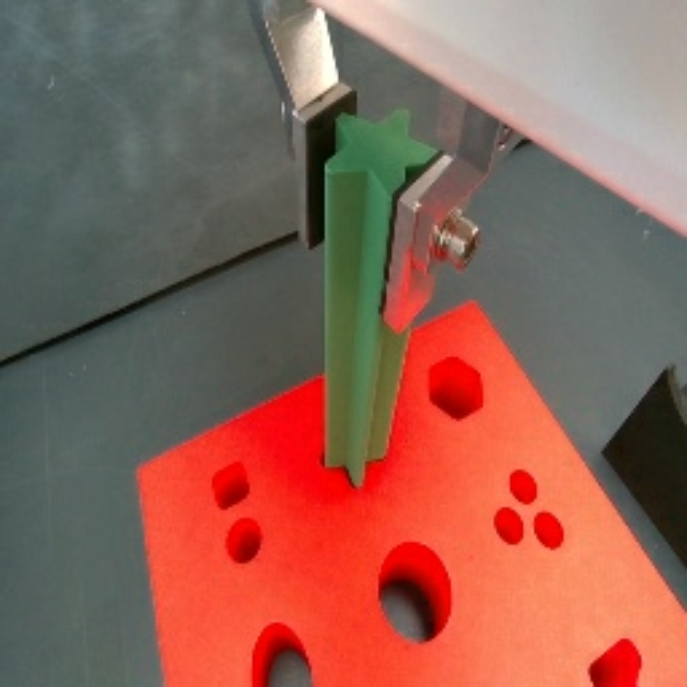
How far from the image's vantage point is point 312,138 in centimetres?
12.7

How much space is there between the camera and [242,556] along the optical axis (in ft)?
0.757

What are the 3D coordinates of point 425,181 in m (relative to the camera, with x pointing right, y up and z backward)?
(0.024, 0.033, -0.112)

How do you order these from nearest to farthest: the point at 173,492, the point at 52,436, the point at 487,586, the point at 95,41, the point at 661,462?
the point at 487,586 → the point at 173,492 → the point at 661,462 → the point at 52,436 → the point at 95,41

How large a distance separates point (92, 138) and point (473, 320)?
0.311m

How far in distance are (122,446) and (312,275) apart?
183mm

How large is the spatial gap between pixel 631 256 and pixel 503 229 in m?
0.115

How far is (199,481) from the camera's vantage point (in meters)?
0.229

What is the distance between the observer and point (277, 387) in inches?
12.50

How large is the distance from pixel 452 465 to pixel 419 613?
0.216ft

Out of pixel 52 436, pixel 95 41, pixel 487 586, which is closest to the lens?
pixel 487 586

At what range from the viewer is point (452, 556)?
0.209 metres

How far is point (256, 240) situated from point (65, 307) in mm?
161

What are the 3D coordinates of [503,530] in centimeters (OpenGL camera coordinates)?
(9.1, -7.4, -22.6)

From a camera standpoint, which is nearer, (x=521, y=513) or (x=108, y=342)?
(x=521, y=513)

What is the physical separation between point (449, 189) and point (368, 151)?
2.9 cm

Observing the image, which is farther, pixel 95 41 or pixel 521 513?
pixel 95 41

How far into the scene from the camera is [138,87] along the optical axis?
33.7 cm

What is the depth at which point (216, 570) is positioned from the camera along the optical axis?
8.16 inches

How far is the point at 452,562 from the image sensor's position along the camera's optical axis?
0.207 metres

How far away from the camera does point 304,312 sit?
35.4 centimetres

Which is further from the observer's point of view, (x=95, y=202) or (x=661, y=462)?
(x=95, y=202)

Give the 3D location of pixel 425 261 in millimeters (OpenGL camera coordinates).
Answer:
(24, 17, -113)
